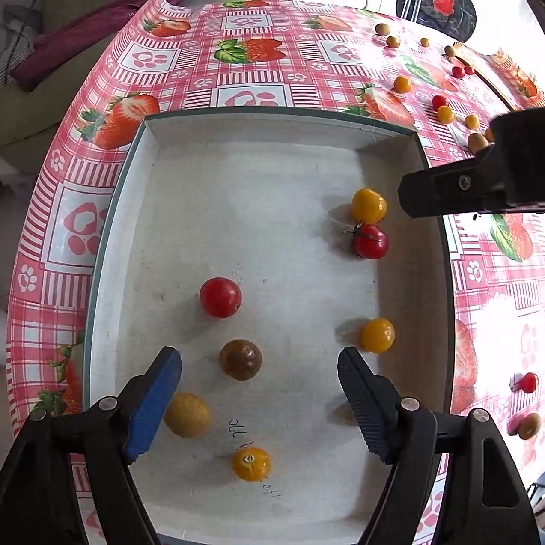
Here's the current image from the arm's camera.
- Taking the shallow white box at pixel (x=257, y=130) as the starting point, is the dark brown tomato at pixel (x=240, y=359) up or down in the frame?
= down
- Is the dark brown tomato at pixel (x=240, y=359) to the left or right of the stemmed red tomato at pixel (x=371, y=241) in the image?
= left
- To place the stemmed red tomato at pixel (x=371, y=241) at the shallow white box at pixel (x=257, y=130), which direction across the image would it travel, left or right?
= left
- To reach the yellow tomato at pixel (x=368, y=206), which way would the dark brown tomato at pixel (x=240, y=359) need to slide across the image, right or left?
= right
